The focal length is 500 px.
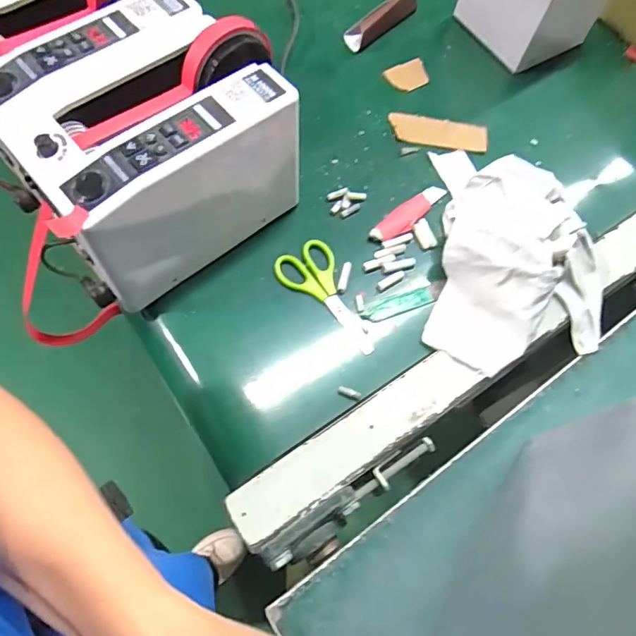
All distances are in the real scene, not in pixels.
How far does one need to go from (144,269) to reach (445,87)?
43.2 centimetres

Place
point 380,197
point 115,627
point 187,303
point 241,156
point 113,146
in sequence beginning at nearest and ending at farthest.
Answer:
point 115,627
point 113,146
point 241,156
point 187,303
point 380,197

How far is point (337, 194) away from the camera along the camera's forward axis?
0.549 m

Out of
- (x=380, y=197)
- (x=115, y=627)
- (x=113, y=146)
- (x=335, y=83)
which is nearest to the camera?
(x=115, y=627)

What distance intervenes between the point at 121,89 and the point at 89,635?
39.8 centimetres

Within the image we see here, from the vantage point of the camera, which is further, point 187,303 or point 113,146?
point 187,303

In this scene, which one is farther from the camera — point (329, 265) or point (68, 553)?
point (329, 265)

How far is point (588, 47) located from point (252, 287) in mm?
568

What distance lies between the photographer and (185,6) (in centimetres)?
45.0

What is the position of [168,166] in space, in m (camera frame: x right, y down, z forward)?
(-0.112, -0.114, 0.378)

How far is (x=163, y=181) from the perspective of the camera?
381 millimetres

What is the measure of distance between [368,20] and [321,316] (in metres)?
0.402

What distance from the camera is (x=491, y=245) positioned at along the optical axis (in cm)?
46.9

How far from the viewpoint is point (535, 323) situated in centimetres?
46.6

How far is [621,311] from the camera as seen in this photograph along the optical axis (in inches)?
20.81

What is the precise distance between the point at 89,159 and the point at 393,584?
411 millimetres

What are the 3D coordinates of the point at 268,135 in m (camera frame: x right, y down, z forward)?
(-0.042, -0.155, 0.428)

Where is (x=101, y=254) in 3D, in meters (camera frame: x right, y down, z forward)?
(-0.170, -0.050, 0.398)

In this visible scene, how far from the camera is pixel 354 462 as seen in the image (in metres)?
0.434

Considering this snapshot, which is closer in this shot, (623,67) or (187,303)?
(187,303)

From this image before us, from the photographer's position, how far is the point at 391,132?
59.6cm

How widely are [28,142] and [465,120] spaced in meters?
0.472

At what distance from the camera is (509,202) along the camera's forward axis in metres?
0.476
